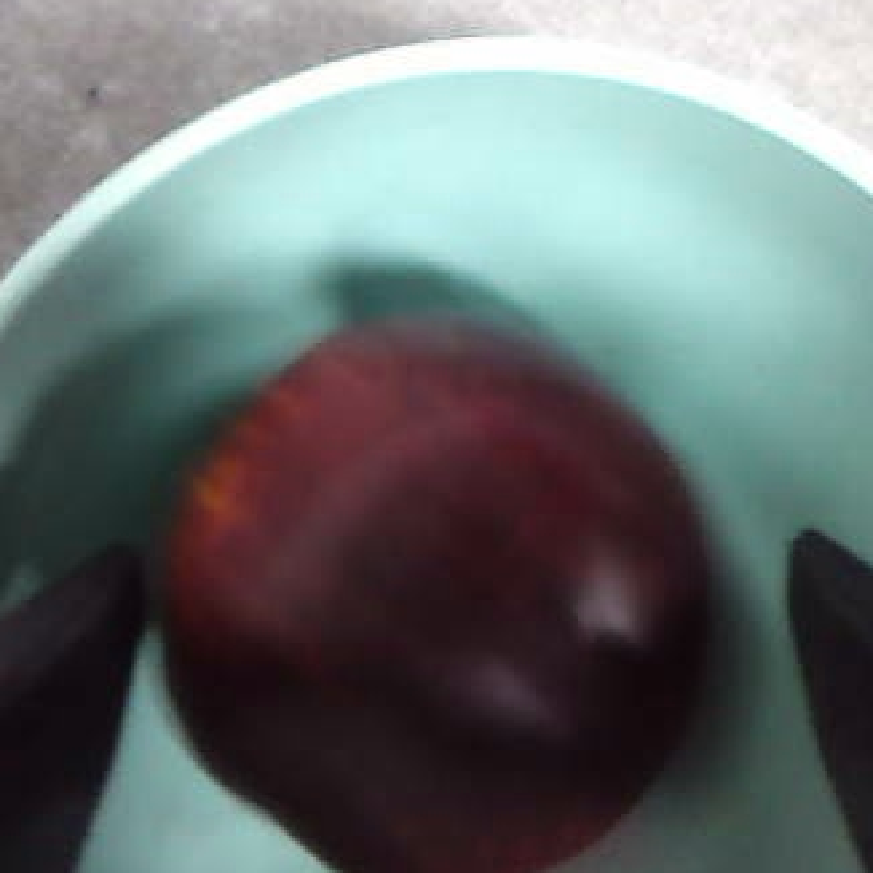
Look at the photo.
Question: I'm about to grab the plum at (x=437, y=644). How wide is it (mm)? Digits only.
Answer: 54

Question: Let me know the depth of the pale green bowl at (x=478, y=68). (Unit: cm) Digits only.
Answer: 12.2

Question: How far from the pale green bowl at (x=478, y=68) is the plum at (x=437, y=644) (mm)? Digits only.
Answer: 56

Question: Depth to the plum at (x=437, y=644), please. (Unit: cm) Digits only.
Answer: 10.7

